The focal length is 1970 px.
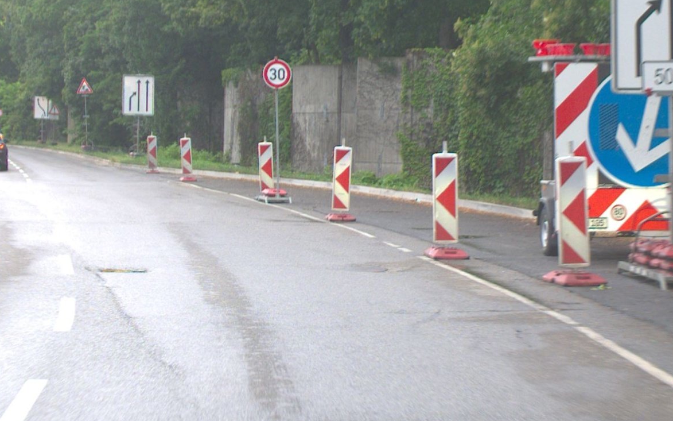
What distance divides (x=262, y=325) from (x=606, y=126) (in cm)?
907

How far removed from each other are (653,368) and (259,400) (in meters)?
2.87

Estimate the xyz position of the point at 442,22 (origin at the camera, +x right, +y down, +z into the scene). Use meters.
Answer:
(3.15, -5.55, 58.59)

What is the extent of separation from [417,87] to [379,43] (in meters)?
5.12

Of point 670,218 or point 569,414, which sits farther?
point 670,218

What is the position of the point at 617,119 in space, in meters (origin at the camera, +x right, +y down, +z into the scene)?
(3.32, -1.06, 23.33)

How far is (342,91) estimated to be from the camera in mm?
61821

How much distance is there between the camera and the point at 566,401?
11048 mm

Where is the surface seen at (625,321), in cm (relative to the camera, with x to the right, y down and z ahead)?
(230, 87, 1577)

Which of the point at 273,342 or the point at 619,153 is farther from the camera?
the point at 619,153

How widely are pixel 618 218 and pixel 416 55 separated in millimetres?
37532

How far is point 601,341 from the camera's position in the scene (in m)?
14.3

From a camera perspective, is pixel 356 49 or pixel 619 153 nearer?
pixel 619 153

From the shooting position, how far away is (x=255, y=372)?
40.6ft

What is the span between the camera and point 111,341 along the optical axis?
14.1 meters

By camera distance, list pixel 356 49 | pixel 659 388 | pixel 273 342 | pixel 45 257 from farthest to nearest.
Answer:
pixel 356 49 → pixel 45 257 → pixel 273 342 → pixel 659 388

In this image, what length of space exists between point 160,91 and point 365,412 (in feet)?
227

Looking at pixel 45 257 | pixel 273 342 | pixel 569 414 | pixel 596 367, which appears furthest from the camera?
pixel 45 257

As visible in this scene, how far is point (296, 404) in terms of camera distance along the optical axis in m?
11.0

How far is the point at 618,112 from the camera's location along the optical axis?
2331cm

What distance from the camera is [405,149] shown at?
56375mm

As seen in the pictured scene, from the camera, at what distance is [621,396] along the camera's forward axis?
1130 cm

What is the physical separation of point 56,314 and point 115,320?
2.31 feet
